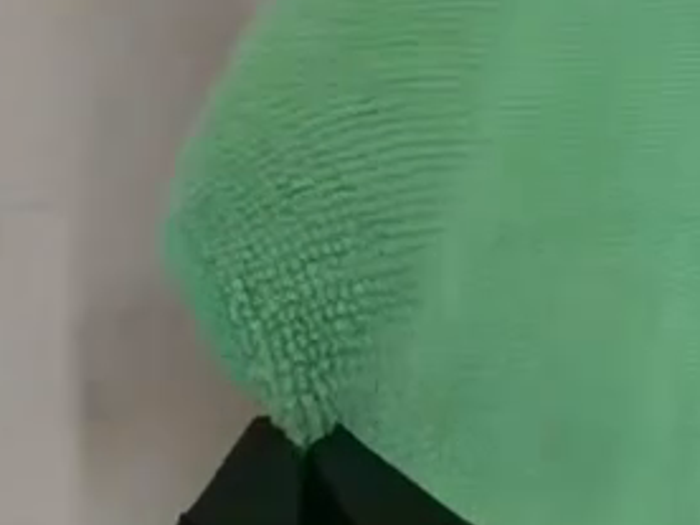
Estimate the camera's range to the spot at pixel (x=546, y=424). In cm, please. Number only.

20

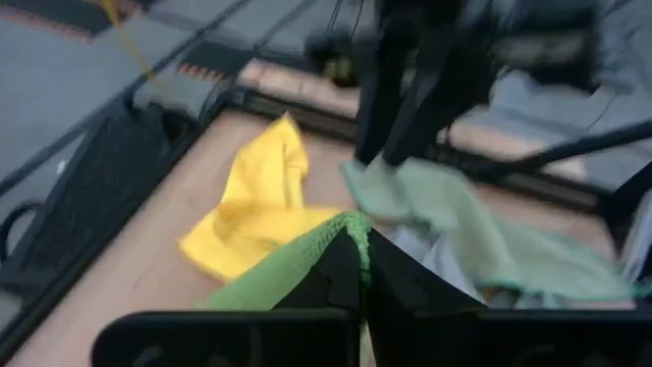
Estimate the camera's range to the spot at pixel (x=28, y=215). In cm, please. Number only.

107

